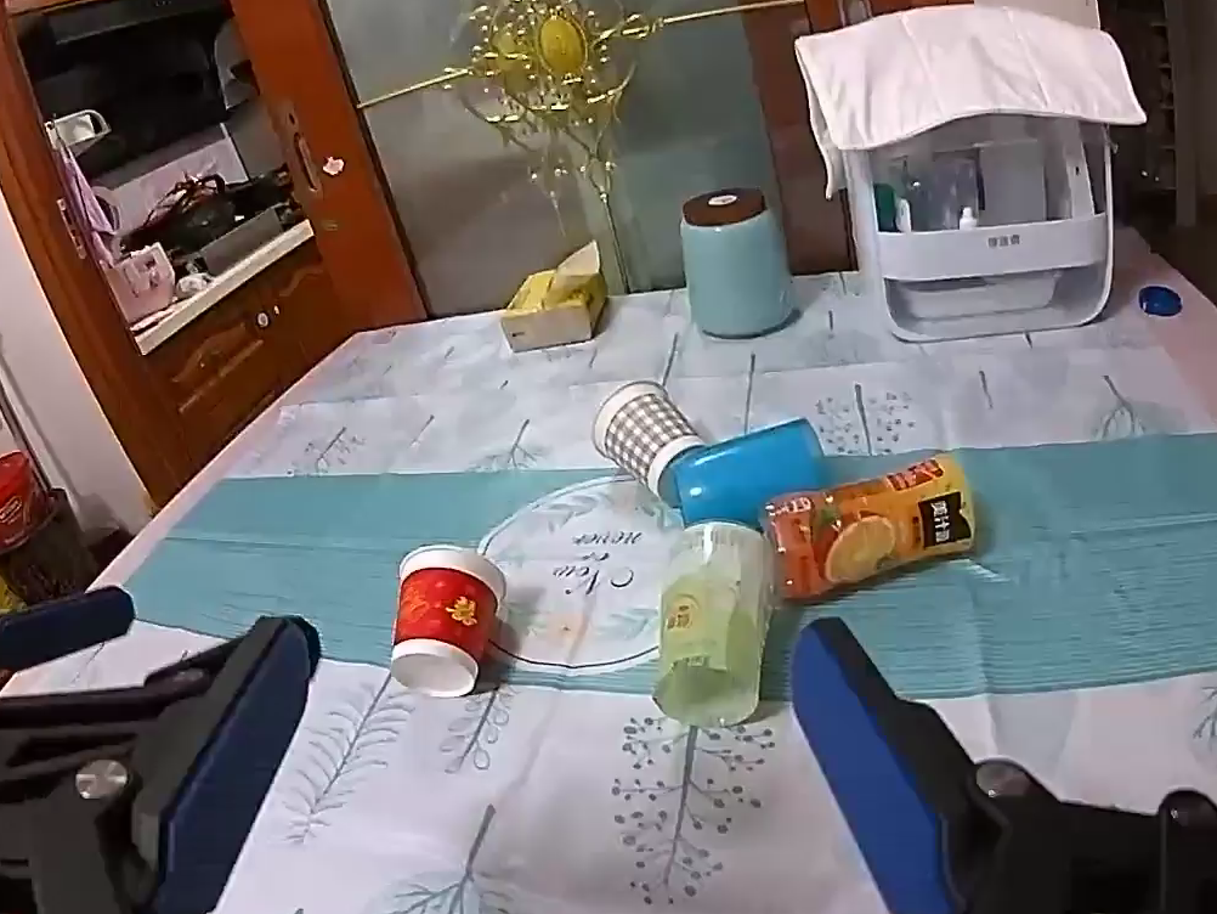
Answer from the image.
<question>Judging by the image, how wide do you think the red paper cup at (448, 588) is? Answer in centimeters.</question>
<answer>6</answer>
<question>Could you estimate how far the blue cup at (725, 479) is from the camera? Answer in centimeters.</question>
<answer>48</answer>
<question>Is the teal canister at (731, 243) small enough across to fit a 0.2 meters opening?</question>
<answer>Yes</answer>
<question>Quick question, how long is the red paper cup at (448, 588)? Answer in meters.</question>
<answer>0.10</answer>
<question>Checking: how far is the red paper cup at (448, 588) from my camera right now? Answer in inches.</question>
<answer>17</answer>
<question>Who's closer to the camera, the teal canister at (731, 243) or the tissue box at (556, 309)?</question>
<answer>teal canister</answer>
